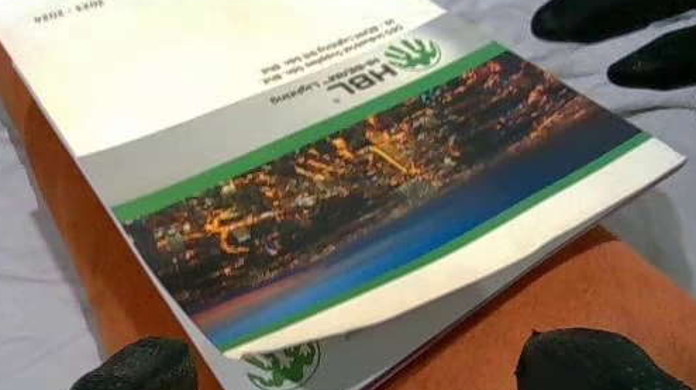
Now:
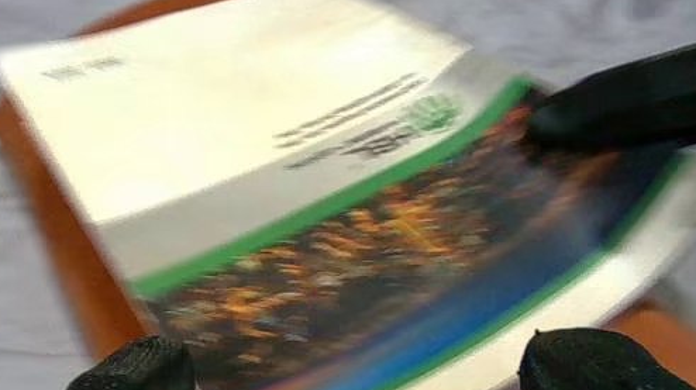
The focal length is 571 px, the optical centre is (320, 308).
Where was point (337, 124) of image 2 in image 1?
[320, 61]
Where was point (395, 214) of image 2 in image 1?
[373, 141]
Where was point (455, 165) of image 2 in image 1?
[433, 99]
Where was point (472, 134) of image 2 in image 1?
[450, 74]
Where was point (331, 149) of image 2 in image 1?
[313, 85]
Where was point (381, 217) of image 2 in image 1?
[359, 144]
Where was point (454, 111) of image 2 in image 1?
[431, 53]
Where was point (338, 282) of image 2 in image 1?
[315, 202]
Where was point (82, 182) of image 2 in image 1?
[73, 103]
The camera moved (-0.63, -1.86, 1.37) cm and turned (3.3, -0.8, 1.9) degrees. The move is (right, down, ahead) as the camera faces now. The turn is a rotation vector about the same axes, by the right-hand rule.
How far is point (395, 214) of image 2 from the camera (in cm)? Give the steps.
Same point in image 1: (373, 141)
Lens distortion: small
Corrected for the turn = (373, 141) rotated by (-3.3, 0.8, -1.9) degrees = (375, 174)
Shift in y = 174 - 214 = -40 px
Pixels from centre = 174 - 308 = -134 px
Depth = (focal length · move down - pixels from centre · move ahead) / shift = (571 · (-1.86) - (-134) · 1.37) / (-40) = (-1062.06 - (-183.58)) / (-40) = -878.48 / (-40) = 22.0 cm
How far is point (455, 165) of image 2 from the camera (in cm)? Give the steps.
Same point in image 1: (433, 99)
Lens distortion: small
Corrected for the turn = (433, 99) rotated by (-3.3, 0.8, -1.9) degrees = (433, 131)
Shift in y = 131 - 165 = -34 px
Pixels from centre = 131 - 308 = -177 px
Depth = (focal length · move down - pixels from centre · move ahead) / shift = (571 · (-1.86) - (-177) · 1.37) / (-34) = (-1062.06 - (-242.49)) / (-34) = -819.57 / (-34) = 24.1 cm
